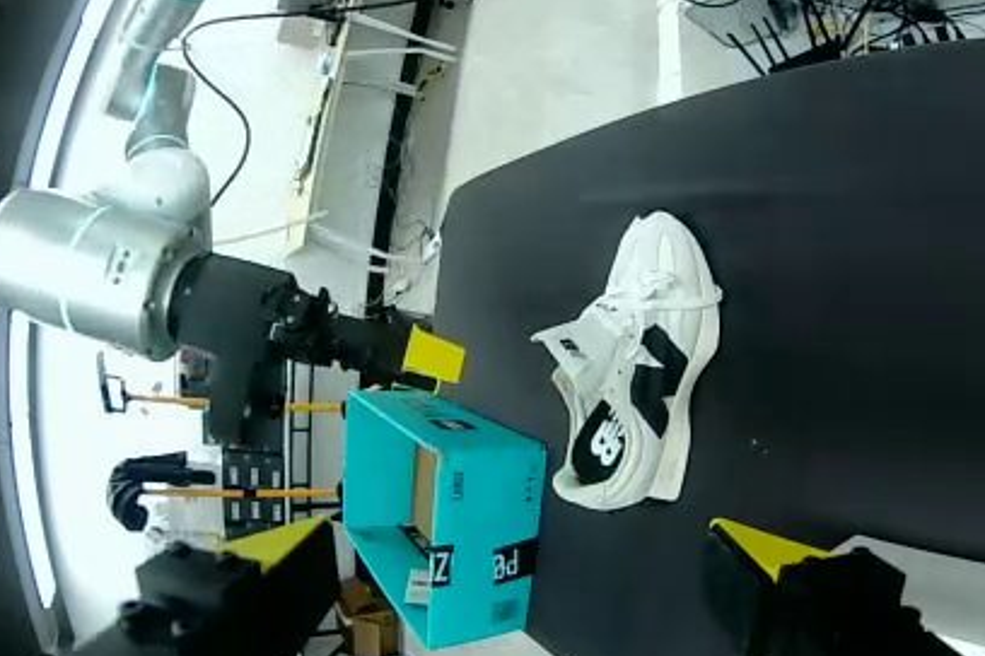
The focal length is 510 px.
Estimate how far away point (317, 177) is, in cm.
254.6
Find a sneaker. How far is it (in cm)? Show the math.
Location: (638, 348)
Edge pixels: (583, 504), (657, 214)
Size in the image = √((657 - 583)² + (504 - 214)²) = 299 px
True size ≈ 28.0 cm
Distance from the camera = focal length · true size / size in the image = 510 · 28.0 / 299 = 47.8 cm
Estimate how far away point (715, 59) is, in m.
1.23
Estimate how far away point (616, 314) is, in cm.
45.3
